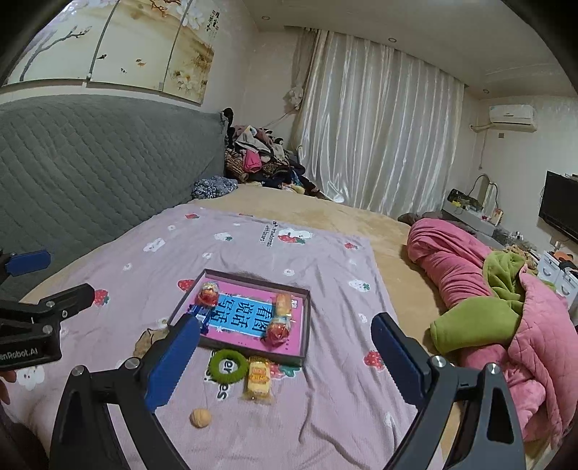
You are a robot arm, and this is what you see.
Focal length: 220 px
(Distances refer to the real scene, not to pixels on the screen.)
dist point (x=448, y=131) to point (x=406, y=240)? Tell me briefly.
7.7 feet or so.
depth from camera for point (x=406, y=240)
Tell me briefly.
4.0 feet, roughly.
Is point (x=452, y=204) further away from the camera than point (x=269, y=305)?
yes
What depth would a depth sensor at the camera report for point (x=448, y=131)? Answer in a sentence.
I'd say 6.8 feet.
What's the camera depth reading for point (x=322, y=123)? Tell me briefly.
7.4 feet.
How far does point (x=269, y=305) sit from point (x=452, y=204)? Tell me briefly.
About 9.8 feet apart.
